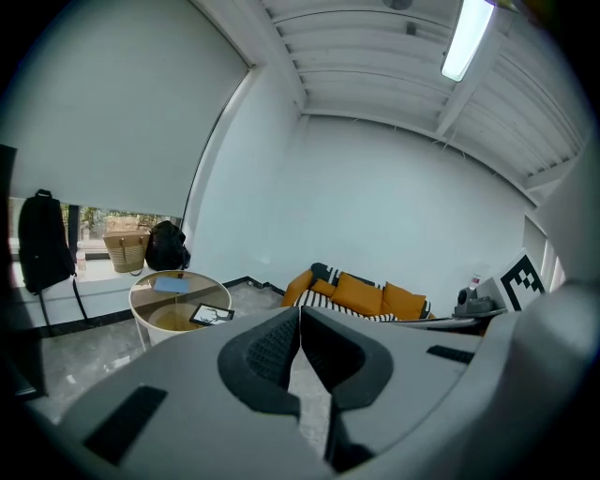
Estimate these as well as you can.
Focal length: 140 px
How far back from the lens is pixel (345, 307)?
138.9 cm
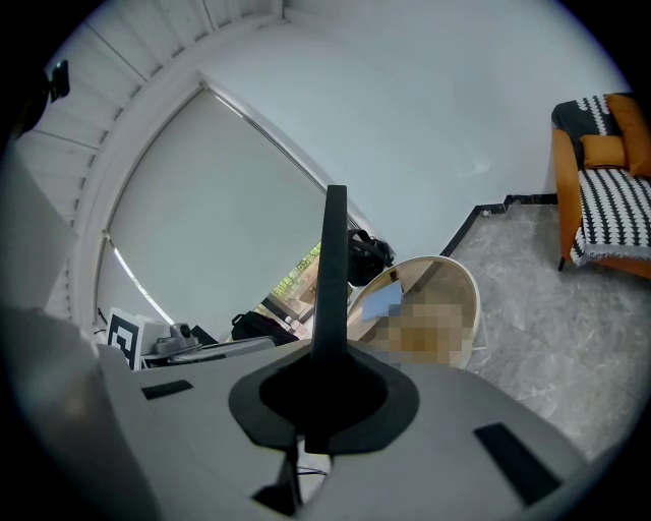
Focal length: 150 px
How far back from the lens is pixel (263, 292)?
119.3 cm
